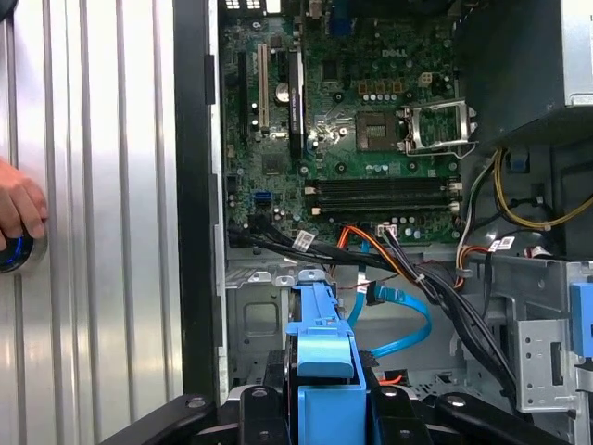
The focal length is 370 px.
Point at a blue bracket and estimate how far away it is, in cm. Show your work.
Position in the image: (581, 292)
Endpoints: (581, 284), (581, 355)
Size in the image = 355 - 284 = 71 px
Physical size ≈ 4.6 cm
Distance from the camera = focal length × physical size / size in the image = 370 × 4.6 / 71 = 24.0 cm
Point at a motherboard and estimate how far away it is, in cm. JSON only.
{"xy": [318, 88], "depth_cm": 38.7}
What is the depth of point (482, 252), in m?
0.354
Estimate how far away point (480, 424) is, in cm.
9.8
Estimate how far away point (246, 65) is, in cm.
38.2
